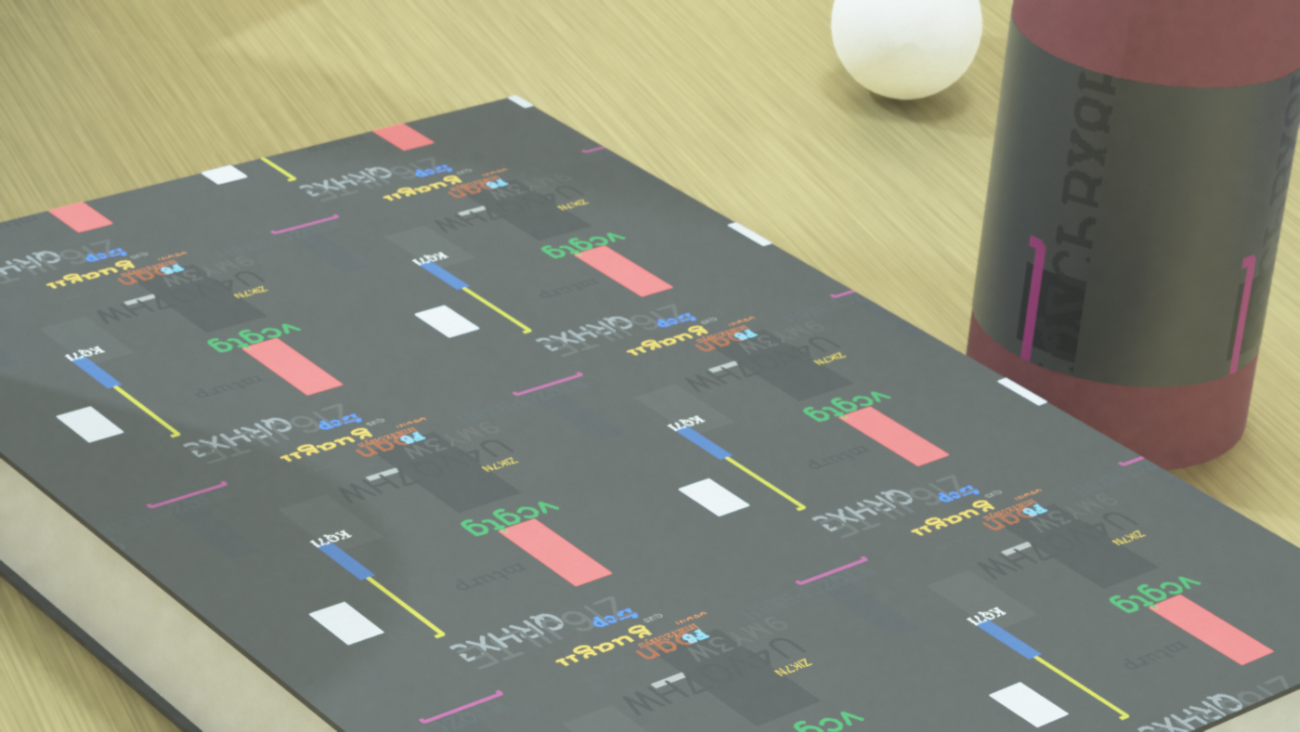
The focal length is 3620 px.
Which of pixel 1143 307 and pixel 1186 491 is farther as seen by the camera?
pixel 1143 307

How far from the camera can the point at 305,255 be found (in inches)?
22.14

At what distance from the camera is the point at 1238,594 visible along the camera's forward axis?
492 millimetres

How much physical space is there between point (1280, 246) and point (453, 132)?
0.15 meters

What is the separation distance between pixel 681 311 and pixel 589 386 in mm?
30

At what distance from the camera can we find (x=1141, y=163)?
1.769ft

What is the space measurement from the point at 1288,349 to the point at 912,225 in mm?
72

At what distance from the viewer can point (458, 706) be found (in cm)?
45.2

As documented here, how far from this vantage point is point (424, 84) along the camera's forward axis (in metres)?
0.68

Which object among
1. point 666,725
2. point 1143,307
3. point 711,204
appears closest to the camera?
point 666,725

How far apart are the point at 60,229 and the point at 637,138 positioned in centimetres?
13.5

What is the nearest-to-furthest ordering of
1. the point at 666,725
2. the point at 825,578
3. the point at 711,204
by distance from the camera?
the point at 666,725 → the point at 825,578 → the point at 711,204

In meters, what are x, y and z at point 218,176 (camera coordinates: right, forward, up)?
(-0.070, 0.586, 0.031)

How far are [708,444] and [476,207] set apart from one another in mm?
83

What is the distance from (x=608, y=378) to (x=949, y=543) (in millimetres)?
63

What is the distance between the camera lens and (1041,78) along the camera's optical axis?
0.54m

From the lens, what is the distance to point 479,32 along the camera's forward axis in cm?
70.1

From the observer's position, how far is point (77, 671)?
49.0 cm

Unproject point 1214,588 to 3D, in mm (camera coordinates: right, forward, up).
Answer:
(77, 493, -30)

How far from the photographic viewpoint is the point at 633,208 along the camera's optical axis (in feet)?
1.93

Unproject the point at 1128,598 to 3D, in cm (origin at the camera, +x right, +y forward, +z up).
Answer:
(6.5, 48.9, -3.1)

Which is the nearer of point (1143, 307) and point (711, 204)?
point (1143, 307)

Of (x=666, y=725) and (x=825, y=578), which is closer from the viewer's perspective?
(x=666, y=725)
